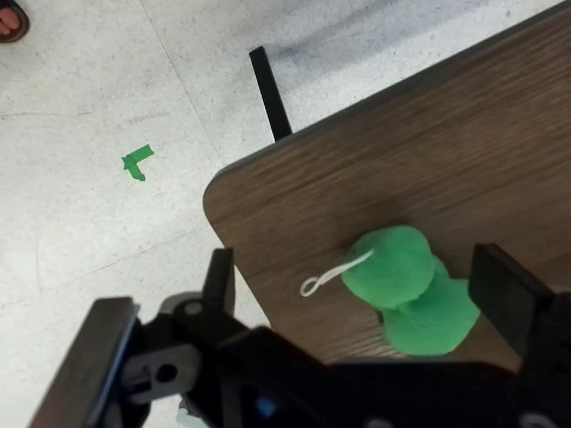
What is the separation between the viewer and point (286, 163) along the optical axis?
193mm

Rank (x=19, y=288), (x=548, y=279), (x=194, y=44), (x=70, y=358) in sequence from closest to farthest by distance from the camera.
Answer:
(x=70, y=358) < (x=548, y=279) < (x=194, y=44) < (x=19, y=288)

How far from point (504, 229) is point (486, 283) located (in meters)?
0.053

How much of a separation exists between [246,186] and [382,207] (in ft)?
0.202

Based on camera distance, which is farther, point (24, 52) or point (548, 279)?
point (24, 52)

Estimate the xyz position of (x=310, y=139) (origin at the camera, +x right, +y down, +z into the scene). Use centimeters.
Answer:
(1.1, -3.2, 18.9)

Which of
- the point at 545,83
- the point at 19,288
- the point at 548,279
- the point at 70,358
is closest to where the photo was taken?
the point at 70,358

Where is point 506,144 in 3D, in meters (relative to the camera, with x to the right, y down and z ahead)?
(0.091, -0.029, 0.182)

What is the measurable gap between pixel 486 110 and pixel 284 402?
147mm

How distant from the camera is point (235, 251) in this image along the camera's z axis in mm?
209

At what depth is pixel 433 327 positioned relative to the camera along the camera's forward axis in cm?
17.2

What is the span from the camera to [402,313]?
0.565 feet

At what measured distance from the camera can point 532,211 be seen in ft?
0.629

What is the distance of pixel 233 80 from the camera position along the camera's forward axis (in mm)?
830

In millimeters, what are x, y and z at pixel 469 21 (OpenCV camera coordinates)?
(321, -336, 766)

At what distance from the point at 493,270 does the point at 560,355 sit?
0.192ft

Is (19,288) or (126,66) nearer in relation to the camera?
(126,66)

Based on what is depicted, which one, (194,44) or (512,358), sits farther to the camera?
(194,44)

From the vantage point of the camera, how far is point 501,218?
19.4 centimetres

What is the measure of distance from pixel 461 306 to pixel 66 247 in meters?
0.987

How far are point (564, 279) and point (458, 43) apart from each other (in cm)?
68.7

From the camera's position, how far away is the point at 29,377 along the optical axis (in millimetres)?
1129

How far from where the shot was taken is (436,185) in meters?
0.190
